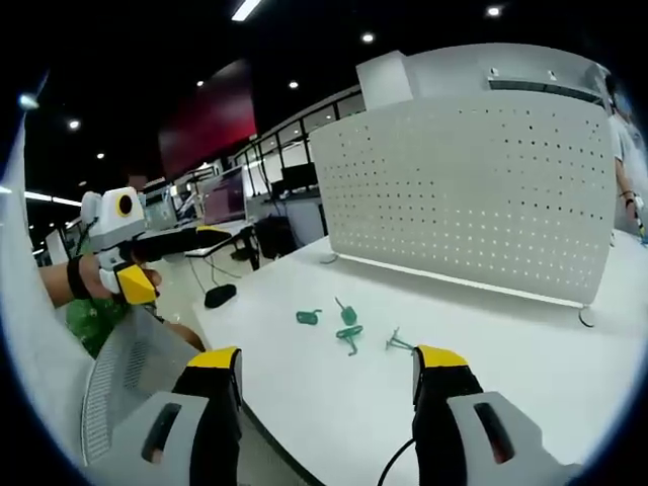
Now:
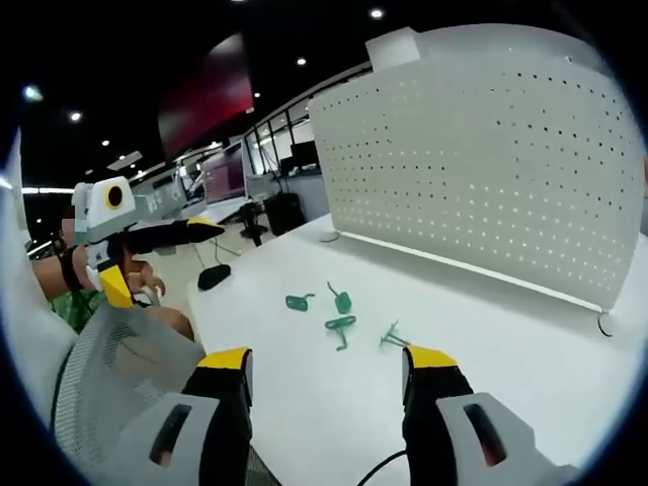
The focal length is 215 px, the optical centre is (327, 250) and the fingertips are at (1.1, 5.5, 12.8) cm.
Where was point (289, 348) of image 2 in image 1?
[303, 357]
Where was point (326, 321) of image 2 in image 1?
[337, 331]
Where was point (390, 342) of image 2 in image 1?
[395, 346]
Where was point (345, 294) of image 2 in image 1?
[350, 307]
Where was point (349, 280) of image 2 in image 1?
[353, 296]
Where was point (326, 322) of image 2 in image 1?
[337, 332]
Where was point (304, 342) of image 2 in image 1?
[317, 351]
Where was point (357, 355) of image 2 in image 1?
[367, 359]
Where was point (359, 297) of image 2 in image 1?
[364, 310]
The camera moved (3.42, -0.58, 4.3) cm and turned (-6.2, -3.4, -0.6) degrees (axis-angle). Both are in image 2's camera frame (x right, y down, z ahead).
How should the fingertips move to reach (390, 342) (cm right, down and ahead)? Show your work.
In image 1: (395, 346)
Lens distortion: too large to triangulate
Estimated depth ≈ 25.0 cm
Right of the camera ≈ 8.1 cm
Down from the camera ≈ 12.0 cm
Offset = (right, down, depth) - fingertips = (8.1, 12.0, 25.0) - (1.1, 5.5, 12.8) = (7.0, 6.5, 12.2) cm
Between the fingers? no
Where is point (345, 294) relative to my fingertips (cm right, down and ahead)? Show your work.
In image 1: (350, 307)
Lens distortion: small
With the camera's turn undone = (350, 307) rotated by (6.2, 3.4, 0.6) degrees = (362, 283)
Shift in x = 362 - 345 = 17 px
Pixels from centre = 362 - 327 = 35 px
Depth = (focal length · move right - pixels from centre · move ahead) / shift = (215 · 3.42 - 35 · 4.3) / 17 = (735.3 - 150.5) / 17 = 584.8 / 17 = 34.4 cm
Right of the camera ≈ 3.0 cm
Down from the camera ≈ 7.2 cm
Offset = (right, down, depth) - fingertips = (3.0, 7.2, 34.4) - (1.1, 5.5, 12.8) = (1.9, 1.7, 21.6) cm
Between the fingers? no
